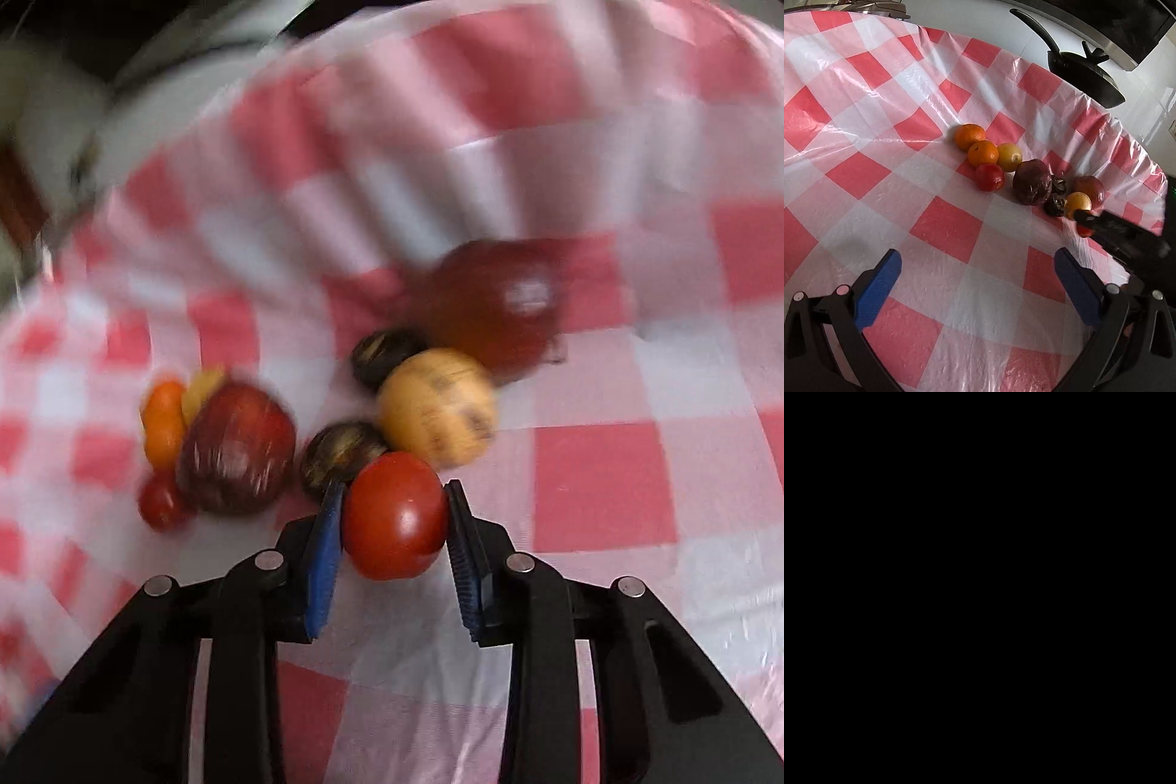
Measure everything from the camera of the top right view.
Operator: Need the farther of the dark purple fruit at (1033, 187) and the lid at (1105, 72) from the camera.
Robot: lid
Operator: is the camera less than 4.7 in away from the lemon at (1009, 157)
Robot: nope
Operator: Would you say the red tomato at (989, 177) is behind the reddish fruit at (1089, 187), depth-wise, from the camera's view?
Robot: nope
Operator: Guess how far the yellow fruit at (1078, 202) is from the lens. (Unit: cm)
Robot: 25.8
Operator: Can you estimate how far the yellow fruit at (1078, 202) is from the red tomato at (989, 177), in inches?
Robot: 5.9
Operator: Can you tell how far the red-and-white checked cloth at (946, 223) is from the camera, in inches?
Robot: 6.8
